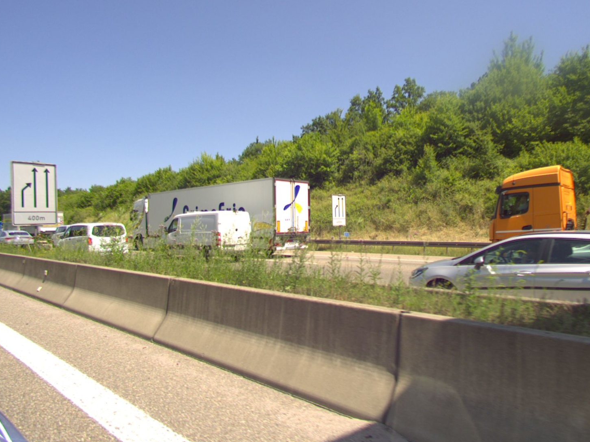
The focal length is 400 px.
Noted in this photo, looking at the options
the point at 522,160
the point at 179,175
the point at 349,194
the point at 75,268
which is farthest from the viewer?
the point at 179,175

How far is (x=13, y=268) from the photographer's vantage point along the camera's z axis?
1109cm

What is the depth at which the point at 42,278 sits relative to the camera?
927cm

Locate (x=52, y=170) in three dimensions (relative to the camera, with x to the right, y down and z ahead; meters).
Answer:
(-8.15, -1.67, 14.18)

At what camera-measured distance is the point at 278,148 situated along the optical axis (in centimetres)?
5333

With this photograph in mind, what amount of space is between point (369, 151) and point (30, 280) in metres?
33.5

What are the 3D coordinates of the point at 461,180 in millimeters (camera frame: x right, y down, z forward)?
(12422, -2929, 29329)

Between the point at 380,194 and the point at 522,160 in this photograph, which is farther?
the point at 380,194

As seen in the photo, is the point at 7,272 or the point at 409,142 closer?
the point at 7,272

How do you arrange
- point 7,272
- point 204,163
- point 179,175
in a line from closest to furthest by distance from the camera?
point 7,272
point 204,163
point 179,175

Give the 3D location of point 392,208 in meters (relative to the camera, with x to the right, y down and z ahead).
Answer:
(7.45, -0.88, 30.14)

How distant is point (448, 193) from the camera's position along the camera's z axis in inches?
1113

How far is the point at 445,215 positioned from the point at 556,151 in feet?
26.4

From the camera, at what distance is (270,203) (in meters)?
20.5

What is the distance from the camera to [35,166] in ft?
45.3

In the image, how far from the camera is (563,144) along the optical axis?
30771 millimetres

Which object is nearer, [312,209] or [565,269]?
[565,269]

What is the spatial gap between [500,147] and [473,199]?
773cm

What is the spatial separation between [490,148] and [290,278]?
22.6 metres

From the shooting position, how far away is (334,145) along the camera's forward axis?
4581cm

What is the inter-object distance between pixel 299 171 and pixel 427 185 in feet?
49.9

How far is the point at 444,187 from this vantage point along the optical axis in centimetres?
2877

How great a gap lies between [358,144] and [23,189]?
3229 centimetres
